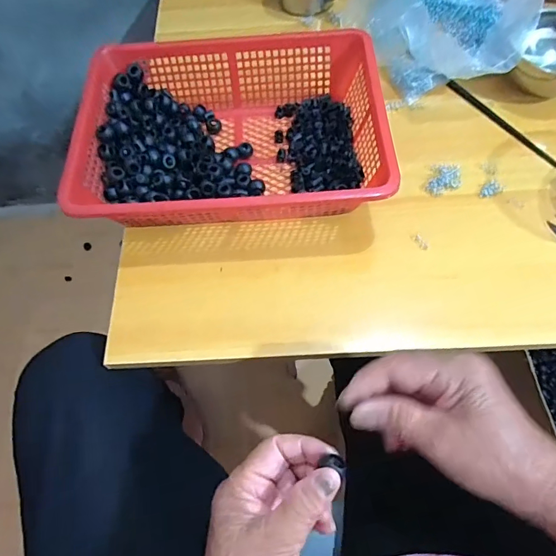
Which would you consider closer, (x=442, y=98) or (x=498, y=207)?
(x=498, y=207)

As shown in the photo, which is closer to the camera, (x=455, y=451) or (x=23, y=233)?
(x=455, y=451)

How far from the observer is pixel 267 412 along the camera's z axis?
2.766 feet

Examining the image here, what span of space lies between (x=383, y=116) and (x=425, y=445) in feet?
0.942

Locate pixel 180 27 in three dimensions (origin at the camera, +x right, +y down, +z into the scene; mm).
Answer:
(-136, -350, 604)

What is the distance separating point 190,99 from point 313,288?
276 mm

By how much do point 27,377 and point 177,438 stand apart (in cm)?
14.7

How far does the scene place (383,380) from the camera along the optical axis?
0.284m

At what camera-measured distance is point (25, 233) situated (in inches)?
43.23

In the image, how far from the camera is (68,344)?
0.420 meters

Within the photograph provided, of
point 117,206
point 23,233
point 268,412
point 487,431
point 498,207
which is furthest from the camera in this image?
point 23,233

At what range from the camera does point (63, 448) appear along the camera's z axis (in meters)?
0.349

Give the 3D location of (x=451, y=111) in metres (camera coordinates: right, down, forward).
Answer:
(0.202, -0.193, 0.501)

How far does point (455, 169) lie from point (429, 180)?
0.029 metres

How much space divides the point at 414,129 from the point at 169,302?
0.329 m

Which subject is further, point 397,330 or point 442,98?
point 442,98

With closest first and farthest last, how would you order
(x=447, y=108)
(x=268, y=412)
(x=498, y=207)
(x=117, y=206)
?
(x=117, y=206)
(x=498, y=207)
(x=447, y=108)
(x=268, y=412)

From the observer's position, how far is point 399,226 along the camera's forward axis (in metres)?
0.434

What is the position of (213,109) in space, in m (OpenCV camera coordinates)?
(-0.077, -0.201, 0.515)

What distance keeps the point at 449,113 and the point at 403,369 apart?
0.355m

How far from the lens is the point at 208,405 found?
0.827m

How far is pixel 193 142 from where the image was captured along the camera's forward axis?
1.536ft

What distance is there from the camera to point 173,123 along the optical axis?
0.493m
